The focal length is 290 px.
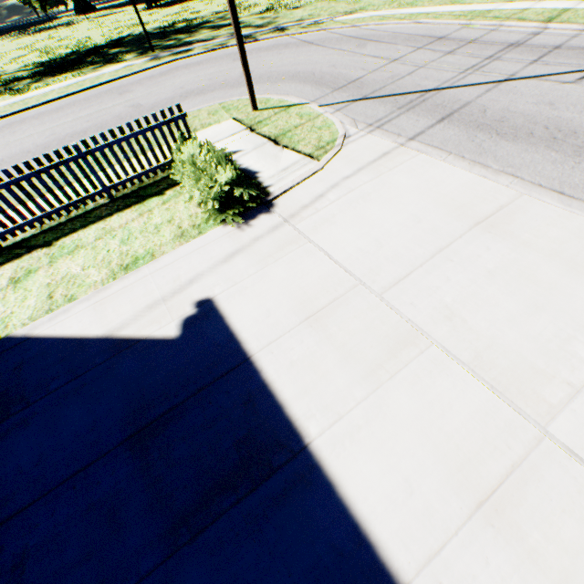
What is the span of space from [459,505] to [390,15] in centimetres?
1998

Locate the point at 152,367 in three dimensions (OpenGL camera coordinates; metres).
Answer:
(-1.84, -0.99, -3.86)

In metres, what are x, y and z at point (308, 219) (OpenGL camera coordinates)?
(0.31, 1.32, -5.32)

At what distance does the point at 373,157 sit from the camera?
6277 millimetres

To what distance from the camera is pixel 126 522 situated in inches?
111

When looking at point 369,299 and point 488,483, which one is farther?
point 369,299

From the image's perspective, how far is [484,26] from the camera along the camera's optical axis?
11.2m

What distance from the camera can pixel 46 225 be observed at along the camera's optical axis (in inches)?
260

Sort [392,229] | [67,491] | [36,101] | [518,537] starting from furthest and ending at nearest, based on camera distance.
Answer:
[36,101] → [392,229] → [67,491] → [518,537]

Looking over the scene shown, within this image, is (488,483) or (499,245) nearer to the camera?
(488,483)

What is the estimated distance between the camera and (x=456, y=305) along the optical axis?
373 centimetres

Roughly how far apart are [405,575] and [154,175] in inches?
327

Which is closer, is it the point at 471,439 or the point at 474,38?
the point at 471,439

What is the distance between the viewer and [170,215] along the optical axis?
614 cm

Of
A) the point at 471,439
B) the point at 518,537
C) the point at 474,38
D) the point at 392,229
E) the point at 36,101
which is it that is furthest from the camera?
the point at 36,101

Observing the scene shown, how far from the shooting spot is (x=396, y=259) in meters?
4.37

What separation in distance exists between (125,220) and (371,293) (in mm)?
5434

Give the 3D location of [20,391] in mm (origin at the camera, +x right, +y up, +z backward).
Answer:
(-3653, -1345, -3930)

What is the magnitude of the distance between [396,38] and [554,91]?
25.5 ft

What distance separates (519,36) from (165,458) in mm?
15516

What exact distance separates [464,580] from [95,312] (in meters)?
5.41

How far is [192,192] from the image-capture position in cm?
607

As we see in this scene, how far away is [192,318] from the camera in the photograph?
14.0 ft
